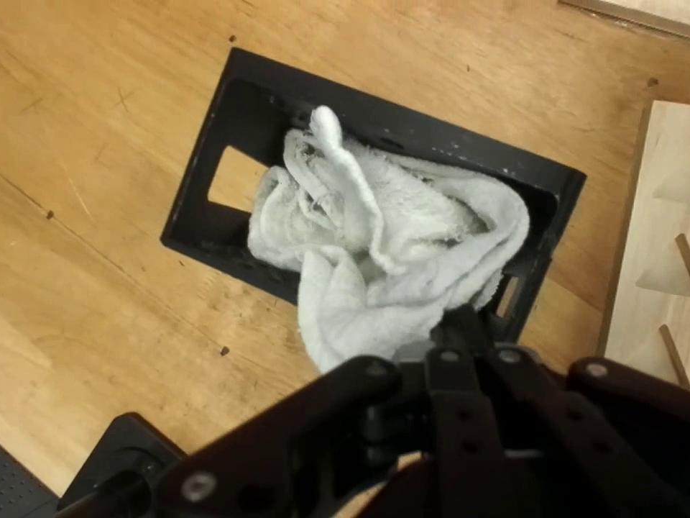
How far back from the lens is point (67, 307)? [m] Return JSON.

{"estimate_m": 0.355}

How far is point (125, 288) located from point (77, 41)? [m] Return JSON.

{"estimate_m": 0.169}

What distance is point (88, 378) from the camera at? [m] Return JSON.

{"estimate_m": 0.351}

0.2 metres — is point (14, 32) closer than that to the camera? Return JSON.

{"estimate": false}

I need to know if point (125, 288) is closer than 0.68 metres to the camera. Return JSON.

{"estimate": true}

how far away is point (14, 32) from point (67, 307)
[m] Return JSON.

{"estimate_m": 0.192}

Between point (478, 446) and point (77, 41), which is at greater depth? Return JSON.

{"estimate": "point (77, 41)"}

